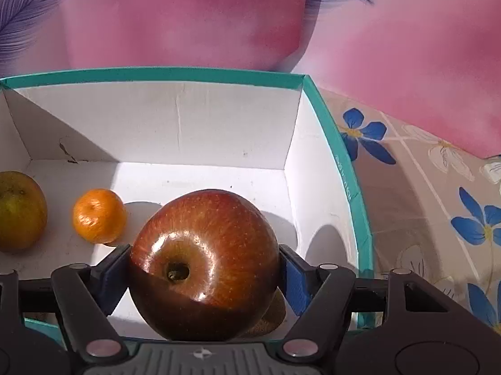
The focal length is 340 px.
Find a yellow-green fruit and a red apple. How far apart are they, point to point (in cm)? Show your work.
Yellow-green fruit: pixel (7, 206), depth: about 22.6 cm
Red apple: pixel (203, 269), depth: about 10.8 cm
Difference across the image: about 15.1 cm
Depth difference = 22.6 - 10.8 = 11.8 cm
Straight-line distance = sqrt(difference across the image^2 + depth difference^2) = sqrt(15.1^2 + 11.8^2) = 19.2 cm
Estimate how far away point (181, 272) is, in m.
0.116
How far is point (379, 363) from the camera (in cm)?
4.7
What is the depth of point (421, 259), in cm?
24.6
